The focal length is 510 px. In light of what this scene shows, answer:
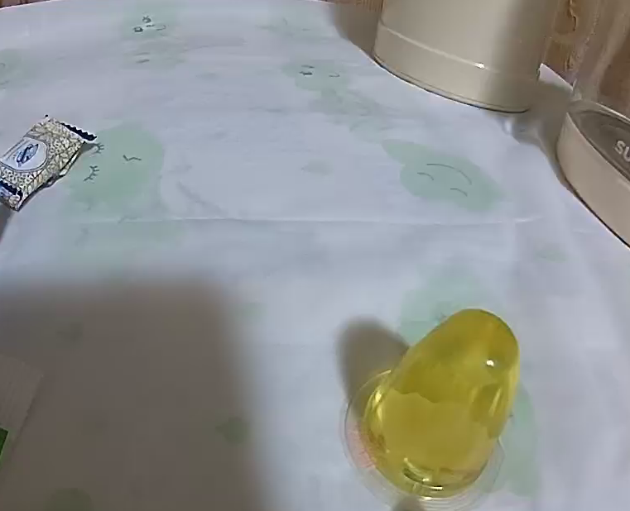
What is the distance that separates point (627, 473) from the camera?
130 mm

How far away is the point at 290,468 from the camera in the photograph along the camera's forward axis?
0.379ft

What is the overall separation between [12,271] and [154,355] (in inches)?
2.55

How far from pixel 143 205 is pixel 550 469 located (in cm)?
16.7

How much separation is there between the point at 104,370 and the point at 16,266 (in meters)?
0.059

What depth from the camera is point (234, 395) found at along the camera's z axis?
12.9 centimetres

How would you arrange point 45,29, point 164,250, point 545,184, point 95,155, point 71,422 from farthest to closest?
point 45,29, point 545,184, point 95,155, point 164,250, point 71,422

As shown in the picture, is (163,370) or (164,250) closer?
(163,370)

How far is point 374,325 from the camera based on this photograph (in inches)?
6.20

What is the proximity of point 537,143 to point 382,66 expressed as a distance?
0.411 ft

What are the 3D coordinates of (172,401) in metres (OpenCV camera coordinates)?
(-0.037, 0.038, 0.124)

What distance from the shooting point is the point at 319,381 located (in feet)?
0.450

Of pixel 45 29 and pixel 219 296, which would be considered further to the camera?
pixel 45 29

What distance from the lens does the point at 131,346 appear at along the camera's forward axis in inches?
5.32

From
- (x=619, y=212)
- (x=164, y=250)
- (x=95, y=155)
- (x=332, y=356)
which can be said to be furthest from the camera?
(x=619, y=212)

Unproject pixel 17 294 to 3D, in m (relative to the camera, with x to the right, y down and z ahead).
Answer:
(-0.095, 0.009, 0.143)

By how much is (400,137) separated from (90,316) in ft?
0.605

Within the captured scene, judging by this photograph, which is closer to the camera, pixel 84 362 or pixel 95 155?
pixel 84 362

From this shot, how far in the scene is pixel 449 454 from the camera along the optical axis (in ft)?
0.359

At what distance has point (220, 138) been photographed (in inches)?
9.19

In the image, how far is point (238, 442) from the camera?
4.66 inches

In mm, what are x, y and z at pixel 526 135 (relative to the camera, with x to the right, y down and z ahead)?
(138, -82, 303)

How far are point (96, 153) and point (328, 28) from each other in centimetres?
26.5
